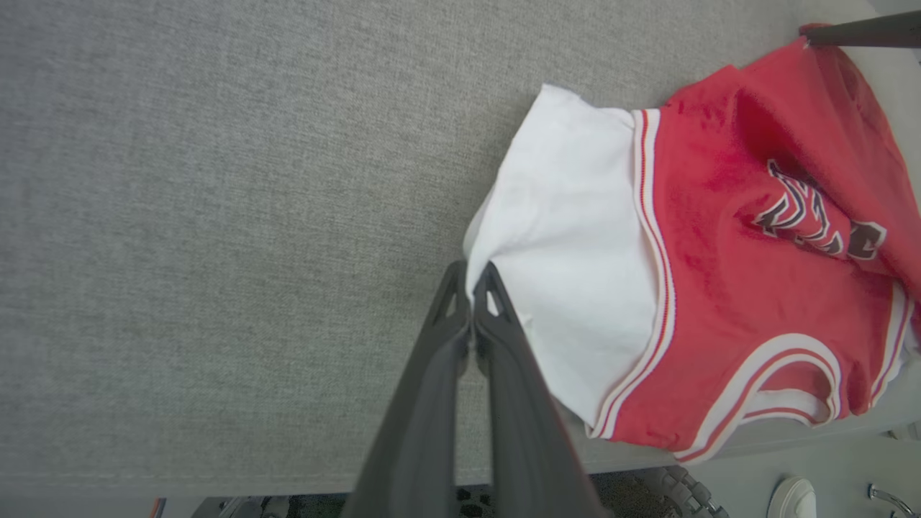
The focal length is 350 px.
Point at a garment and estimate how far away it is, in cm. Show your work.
Location: (765, 188)
Edge pixels: (666, 103), (728, 436)
Apparent span = √((728 − 666)² + (436 − 103)²) = 339 px
Real span ≈ 18.6 cm
Depth = focal length × real span / apparent span = 350 × 18.6 / 339 = 19.2 cm
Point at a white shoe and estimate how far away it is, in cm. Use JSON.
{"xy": [797, 497], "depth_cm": 71.3}
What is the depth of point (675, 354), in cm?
17.7
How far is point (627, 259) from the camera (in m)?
0.163
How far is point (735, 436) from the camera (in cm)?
23.4
